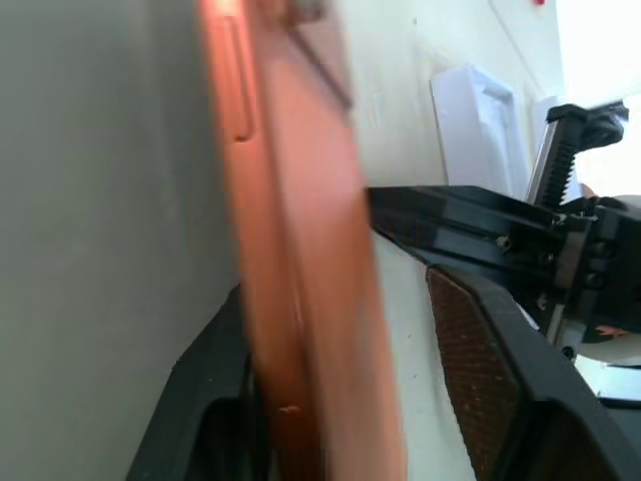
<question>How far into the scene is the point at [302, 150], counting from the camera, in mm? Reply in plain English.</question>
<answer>The camera is separated from the point at [302, 150] by 71 millimeters.</answer>
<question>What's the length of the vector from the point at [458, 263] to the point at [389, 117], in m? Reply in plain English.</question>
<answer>The direct distance between the point at [458, 263] and the point at [389, 117] works out to 0.070 meters.</answer>
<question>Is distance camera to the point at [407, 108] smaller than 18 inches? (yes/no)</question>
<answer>Yes.</answer>
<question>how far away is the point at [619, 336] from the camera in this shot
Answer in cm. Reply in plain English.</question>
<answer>The range from the camera to the point at [619, 336] is 13.4 centimeters.</answer>
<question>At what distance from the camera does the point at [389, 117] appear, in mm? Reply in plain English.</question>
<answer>The distance between the lens and the point at [389, 117] is 168 millimeters.</answer>
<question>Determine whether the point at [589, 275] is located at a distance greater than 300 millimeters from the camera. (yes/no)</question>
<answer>No.</answer>
